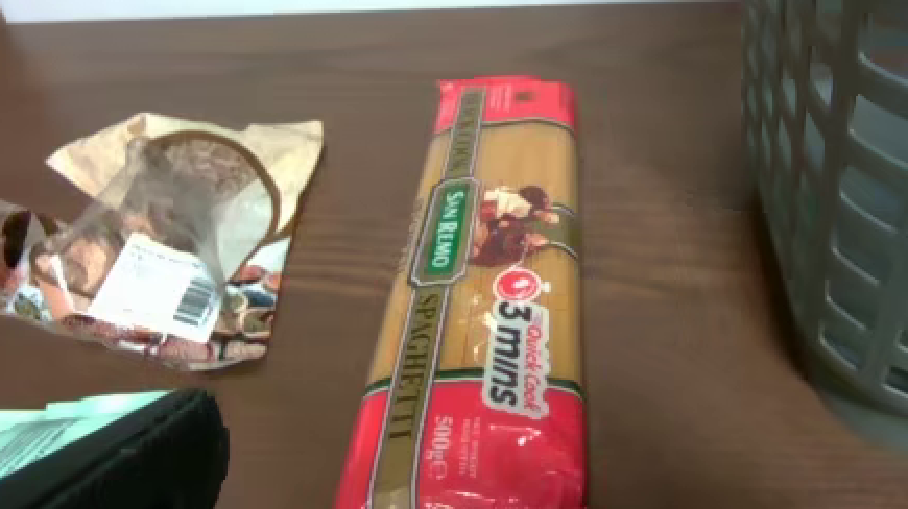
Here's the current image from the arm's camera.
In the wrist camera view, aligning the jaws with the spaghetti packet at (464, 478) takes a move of 0.027 m to the left and 0.113 m down.
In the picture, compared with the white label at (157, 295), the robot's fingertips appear lower.
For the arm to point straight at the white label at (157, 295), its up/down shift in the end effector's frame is 0.106 m down.
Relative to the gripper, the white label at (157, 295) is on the left.
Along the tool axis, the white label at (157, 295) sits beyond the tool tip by 0.183 m.
